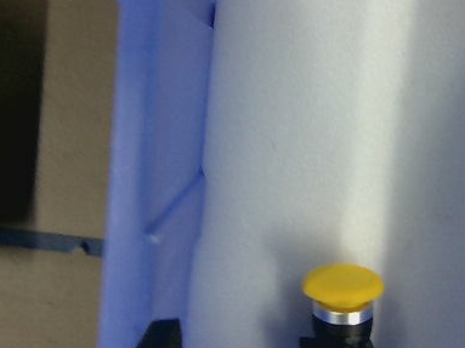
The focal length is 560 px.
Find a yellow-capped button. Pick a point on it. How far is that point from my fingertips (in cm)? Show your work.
Where the fingertips would meet: pixel (351, 330), depth ≈ 16.0 cm
Yellow-capped button: pixel (344, 287), depth ≈ 26.7 cm
Ahead = object depth - fingertip depth = 26.7 - 16.0 = 10.7 cm
Right of the fingertips ≈ 0.5 cm
Down from the fingertips ≈ 1.8 cm
Distance = sqrt(ahead^2 + right^2 + down^2) = sqrt(10.7^2 + 0.5^2 + 1.8^2) = 10.9 cm
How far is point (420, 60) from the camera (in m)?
0.283
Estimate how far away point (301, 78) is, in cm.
28.0
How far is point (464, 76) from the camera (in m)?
0.284
